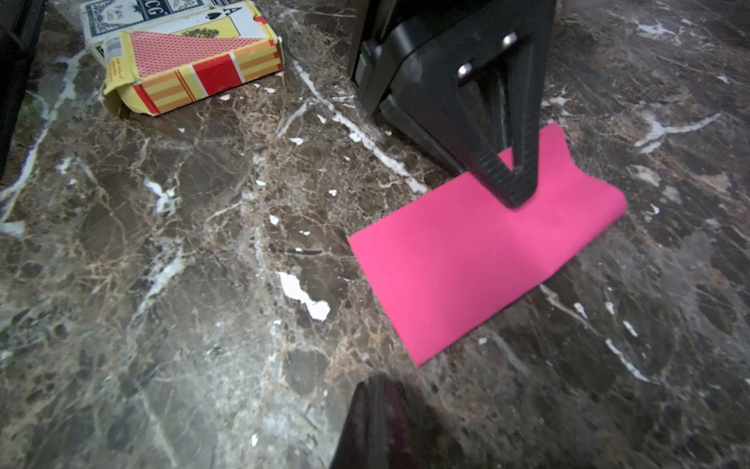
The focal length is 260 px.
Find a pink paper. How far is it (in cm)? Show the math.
Position in the image: (451, 258)
Opposite edges: (381, 303), (595, 179)
Size in the image = sqrt((595 - 381)^2 + (303 - 179)^2) = 247 px
Actual size: about 11.9 cm
Distance = focal length * actual size / size in the image = 260 * 11.9 / 247 = 12.5 cm
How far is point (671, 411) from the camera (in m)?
0.097
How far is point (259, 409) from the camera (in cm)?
10.0
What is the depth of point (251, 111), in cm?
17.8
